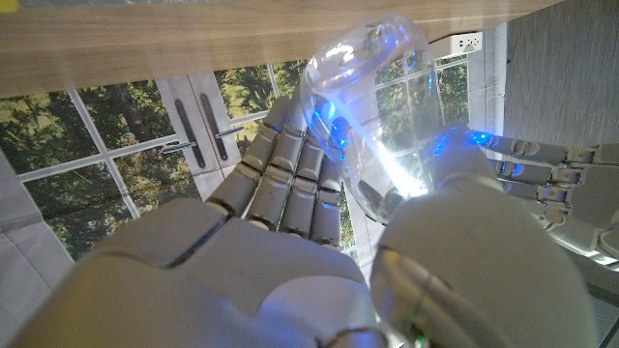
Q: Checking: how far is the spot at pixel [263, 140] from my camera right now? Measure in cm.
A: About 11.9 cm.
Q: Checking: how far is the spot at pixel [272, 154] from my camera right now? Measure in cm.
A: About 12.0 cm.
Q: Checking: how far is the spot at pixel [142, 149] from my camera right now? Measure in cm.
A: About 40.3 cm.
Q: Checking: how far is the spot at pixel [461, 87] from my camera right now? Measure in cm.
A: About 72.5 cm.
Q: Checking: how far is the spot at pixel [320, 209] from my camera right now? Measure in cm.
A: About 12.0 cm.
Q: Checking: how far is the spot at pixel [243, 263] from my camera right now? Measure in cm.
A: About 6.3 cm.
